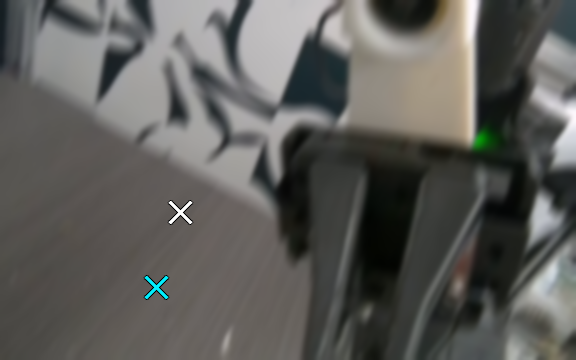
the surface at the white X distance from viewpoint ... 0.695 metres.
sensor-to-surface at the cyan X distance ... 0.566 metres.
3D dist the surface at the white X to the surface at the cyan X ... 0.153 metres.
